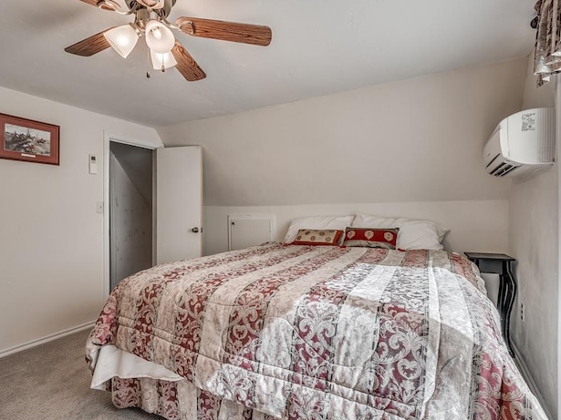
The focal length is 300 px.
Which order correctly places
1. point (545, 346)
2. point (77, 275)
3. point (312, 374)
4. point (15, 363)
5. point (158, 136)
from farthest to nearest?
point (158, 136)
point (77, 275)
point (15, 363)
point (545, 346)
point (312, 374)

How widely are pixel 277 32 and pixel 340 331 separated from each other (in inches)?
61.9

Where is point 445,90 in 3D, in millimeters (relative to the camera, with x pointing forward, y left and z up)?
(2329, -1282, 927)

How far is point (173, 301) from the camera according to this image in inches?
56.3

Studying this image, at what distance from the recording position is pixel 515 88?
2183 mm

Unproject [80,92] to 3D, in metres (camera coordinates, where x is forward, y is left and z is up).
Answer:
(2.47, 1.65, 0.97)

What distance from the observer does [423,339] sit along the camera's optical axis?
3.07 ft

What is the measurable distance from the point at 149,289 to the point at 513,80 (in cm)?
277

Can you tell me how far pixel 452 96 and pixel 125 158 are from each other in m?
3.96

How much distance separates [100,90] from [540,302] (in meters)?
3.37

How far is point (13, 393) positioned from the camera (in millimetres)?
1794

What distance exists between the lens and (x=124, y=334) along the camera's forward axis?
1.52 meters

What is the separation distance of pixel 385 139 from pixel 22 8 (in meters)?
2.60

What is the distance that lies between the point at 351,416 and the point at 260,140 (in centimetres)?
267

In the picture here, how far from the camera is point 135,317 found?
152cm

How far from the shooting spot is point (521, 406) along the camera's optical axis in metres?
0.79

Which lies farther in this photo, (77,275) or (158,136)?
(158,136)

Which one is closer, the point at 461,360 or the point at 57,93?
the point at 461,360

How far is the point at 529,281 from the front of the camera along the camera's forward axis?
1915 millimetres

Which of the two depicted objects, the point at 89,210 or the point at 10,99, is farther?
the point at 89,210

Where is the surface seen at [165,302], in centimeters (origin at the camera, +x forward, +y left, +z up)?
(145, 56, -45)

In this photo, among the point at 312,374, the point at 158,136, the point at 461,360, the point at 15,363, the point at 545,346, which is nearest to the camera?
the point at 461,360

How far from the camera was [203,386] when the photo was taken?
1.25 meters
